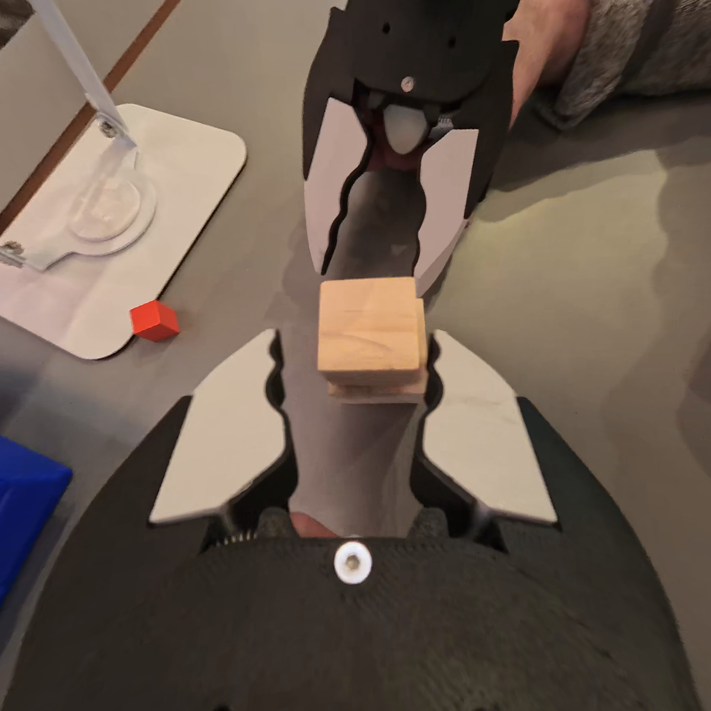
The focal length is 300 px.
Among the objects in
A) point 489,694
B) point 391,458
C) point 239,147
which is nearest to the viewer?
point 489,694

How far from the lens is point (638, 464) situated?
0.567 ft

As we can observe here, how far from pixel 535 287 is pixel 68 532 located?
35.1cm

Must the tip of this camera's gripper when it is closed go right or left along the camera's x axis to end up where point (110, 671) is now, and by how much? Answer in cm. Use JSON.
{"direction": "left", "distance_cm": 3.2}

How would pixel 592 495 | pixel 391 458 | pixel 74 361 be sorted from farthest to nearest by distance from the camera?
1. pixel 74 361
2. pixel 391 458
3. pixel 592 495

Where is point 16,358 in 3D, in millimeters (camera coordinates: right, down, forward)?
(-263, 2, 232)

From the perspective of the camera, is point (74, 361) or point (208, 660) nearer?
point (208, 660)

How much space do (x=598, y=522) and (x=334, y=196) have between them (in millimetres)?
179

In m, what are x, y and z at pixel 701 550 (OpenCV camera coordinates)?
(0.184, 0.104, 0.159)

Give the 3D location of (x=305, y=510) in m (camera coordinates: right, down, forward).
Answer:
(-0.031, 0.096, 0.184)

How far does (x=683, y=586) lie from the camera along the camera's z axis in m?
0.156

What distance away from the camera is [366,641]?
0.041m

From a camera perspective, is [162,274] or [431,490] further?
[162,274]

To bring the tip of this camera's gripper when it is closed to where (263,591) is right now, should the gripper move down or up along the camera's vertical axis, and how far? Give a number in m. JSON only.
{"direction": "down", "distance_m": 0.047}

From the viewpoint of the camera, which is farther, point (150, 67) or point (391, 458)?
point (150, 67)

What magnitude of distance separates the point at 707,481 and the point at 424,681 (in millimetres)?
230

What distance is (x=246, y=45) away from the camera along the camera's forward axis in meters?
0.302

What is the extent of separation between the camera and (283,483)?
0.072 metres

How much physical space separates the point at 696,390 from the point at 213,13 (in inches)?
21.51

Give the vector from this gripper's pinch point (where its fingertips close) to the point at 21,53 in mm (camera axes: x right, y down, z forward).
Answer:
(-373, -327, 191)

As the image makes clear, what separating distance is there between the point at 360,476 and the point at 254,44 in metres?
0.418

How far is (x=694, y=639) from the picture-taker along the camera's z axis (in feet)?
0.491

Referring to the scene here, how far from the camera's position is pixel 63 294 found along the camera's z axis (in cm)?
23.8

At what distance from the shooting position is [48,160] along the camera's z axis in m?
0.286

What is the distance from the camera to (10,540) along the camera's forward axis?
6.35 inches

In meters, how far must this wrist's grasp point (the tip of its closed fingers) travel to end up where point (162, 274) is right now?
0.187

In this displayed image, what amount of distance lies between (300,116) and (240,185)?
8.6 centimetres
